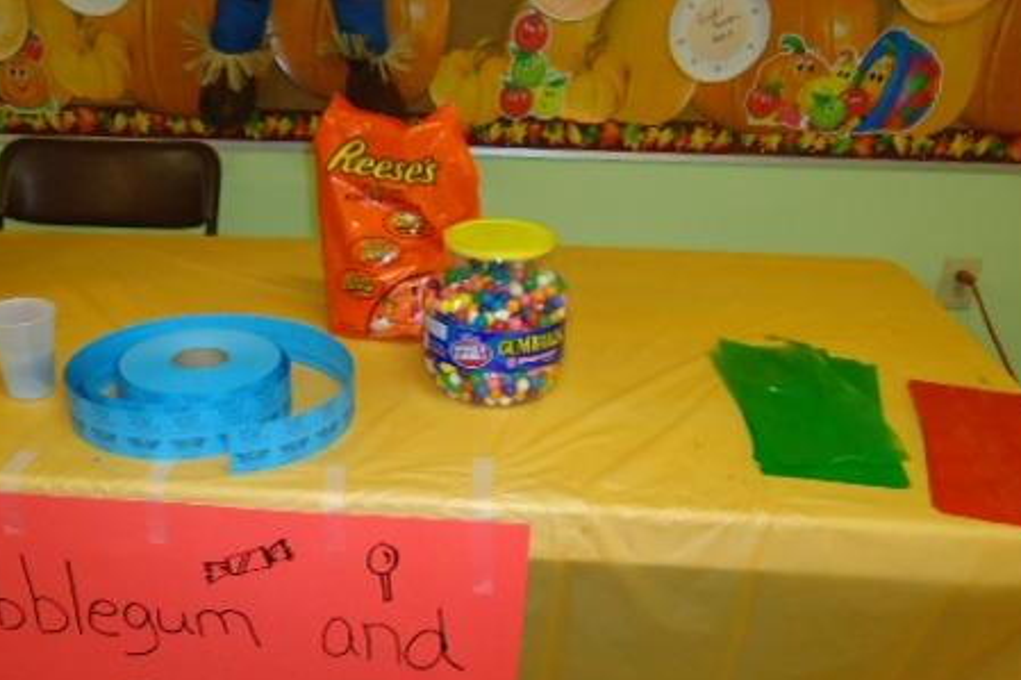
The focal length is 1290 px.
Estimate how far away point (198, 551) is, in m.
1.415
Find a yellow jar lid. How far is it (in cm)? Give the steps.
Location: (499, 239)
Endpoints: (442, 237), (555, 239)
Apparent size = √((555 - 442)² + (239 - 237)²) = 113 px
Physical size ≈ 13.4 cm
Depth = focal length × physical size / apparent size = 1290 × 13.4 / 113 = 153.0 cm
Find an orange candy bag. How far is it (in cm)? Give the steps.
Location: (387, 212)
Endpoints: (369, 337), (401, 121)
Apparent size = √((401 - 369)² + (337 - 121)²) = 218 px
Physical size ≈ 28.1 cm
Depth = focal length × physical size / apparent size = 1290 × 28.1 / 218 = 166.3 cm
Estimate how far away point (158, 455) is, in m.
1.439
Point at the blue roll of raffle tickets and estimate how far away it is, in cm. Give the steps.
Location: (210, 390)
Endpoints: (69, 390), (353, 390)
Apparent size = 353 - 69 = 284 px
Physical size ≈ 32.4 cm
Depth = focal length × physical size / apparent size = 1290 × 32.4 / 284 = 147.2 cm
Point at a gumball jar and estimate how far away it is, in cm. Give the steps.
Location: (496, 314)
Endpoints: (487, 405), (503, 219)
Apparent size = √((503 - 487)² + (405 - 219)²) = 187 px
Physical size ≈ 22.0 cm
Depth = focal length × physical size / apparent size = 1290 × 22.0 / 187 = 151.8 cm
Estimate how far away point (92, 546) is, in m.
1.416
